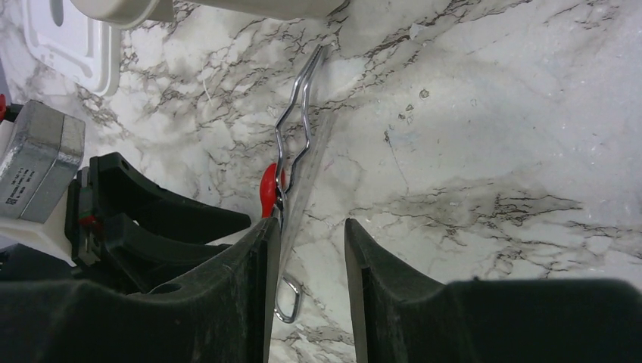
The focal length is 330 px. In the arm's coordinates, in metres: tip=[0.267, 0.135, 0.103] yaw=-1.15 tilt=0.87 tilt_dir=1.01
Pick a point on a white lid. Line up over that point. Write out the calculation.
White lid: at (72, 41)
Spot straight below the gripper: (389, 190)
Gap right in the picture ~ -0.389 m
Gap up in the picture ~ 0.144 m
Picture right, in the arm's axes = (cos(yaw), sin(yaw)) = (cos(-1.15), sin(-1.15)) = (0.408, -0.913)
Picture up, in the arm's axes = (-sin(yaw), cos(yaw)) = (0.913, 0.408)
Move = gap right * picture right + gap up * picture up = -0.389 * (0.408, -0.913) + 0.144 * (0.913, 0.408) = (-0.027, 0.414) m
New position = tip + move = (0.267, 0.135) + (-0.027, 0.414) = (0.240, 0.549) m
Length of the move = sqrt((-0.027)**2 + 0.414**2) = 0.415 m
Already lined up (within 0.02 m)? 0.415 >= 0.02, so no
